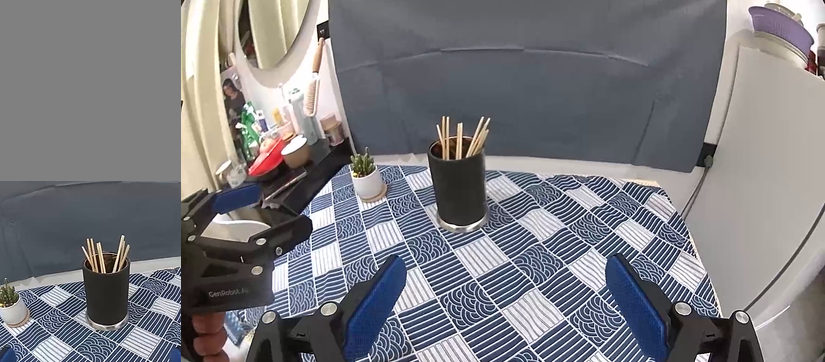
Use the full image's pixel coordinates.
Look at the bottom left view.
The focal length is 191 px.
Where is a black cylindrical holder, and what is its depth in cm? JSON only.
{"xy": [106, 295], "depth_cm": 41.3}
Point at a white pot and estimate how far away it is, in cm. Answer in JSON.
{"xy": [10, 304], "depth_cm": 47.9}
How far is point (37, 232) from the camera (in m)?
0.59
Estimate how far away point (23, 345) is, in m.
0.45
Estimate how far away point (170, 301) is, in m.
0.54
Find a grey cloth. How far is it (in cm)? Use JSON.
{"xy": [92, 195], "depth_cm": 54.1}
